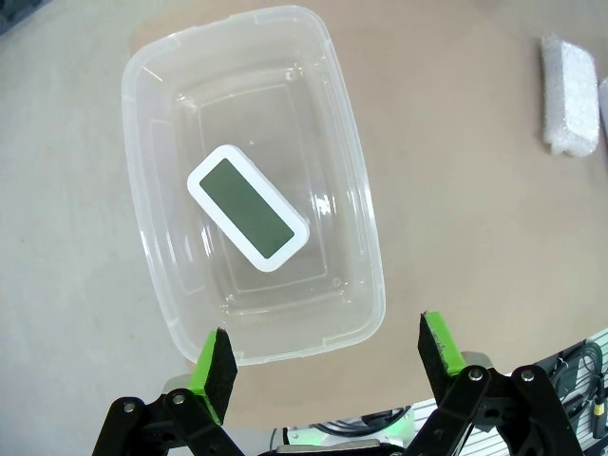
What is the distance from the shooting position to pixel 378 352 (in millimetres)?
415

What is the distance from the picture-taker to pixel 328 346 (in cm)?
30.7

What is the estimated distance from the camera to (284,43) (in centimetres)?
33.3

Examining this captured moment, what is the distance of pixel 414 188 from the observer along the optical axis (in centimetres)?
39.4

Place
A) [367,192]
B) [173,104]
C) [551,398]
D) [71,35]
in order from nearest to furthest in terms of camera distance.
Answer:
[551,398] < [367,192] < [173,104] < [71,35]

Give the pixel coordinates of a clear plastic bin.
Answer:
(229,23)

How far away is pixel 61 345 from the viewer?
53.04 inches

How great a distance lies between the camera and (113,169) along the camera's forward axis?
1.26 metres

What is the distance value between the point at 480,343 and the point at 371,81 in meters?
0.37

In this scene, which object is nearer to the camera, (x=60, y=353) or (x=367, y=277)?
(x=367, y=277)

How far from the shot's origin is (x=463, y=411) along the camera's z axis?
0.08 metres

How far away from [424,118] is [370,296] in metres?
0.23

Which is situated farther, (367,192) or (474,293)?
(474,293)

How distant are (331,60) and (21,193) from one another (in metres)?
1.72

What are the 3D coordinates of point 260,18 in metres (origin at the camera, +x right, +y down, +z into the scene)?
(-0.040, -0.201, 0.279)

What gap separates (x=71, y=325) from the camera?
4.368 ft

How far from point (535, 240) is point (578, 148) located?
14.4 centimetres

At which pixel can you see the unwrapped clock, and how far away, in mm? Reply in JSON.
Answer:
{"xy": [249, 212], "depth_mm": 351}

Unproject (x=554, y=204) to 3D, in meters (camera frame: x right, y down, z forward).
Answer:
(0.352, -0.038, 0.391)
